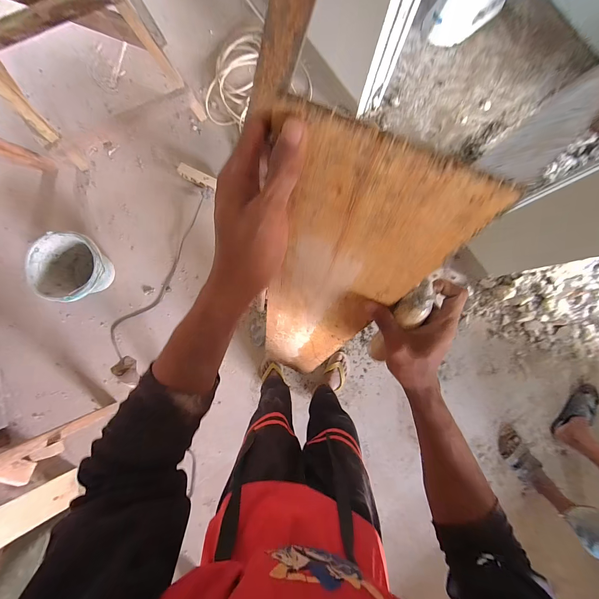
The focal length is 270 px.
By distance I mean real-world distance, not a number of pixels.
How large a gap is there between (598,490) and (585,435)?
30.6cm

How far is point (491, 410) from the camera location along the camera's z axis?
123.6cm

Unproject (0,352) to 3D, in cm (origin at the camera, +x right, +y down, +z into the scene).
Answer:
(-134.9, 24.1, 123.2)

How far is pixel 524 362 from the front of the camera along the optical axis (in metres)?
1.23

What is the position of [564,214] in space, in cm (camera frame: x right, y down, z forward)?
(90.9, -29.4, 93.6)

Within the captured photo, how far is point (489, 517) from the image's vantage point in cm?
29.4

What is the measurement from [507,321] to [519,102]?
3.503 ft

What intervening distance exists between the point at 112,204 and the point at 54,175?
0.34m

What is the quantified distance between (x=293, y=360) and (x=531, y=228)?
3.490 feet

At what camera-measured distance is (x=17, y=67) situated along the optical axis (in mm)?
1252

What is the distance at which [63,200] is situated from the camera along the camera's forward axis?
50.73 inches

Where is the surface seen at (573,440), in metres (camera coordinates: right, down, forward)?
(1.121, 0.574, 1.114)

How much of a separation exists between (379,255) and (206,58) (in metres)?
1.63

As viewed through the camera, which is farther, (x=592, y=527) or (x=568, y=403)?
(x=568, y=403)

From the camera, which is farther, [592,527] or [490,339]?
[490,339]

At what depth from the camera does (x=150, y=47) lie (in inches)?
36.84

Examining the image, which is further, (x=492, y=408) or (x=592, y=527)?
(x=492, y=408)

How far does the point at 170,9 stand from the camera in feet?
4.37

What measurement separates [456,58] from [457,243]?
1752 millimetres

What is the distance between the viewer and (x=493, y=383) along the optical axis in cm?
124.5

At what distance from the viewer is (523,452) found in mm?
1161

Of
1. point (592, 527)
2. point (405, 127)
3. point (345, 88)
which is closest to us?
point (592, 527)

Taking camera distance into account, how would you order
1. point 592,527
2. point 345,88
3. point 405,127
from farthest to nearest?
point 405,127 → point 345,88 → point 592,527
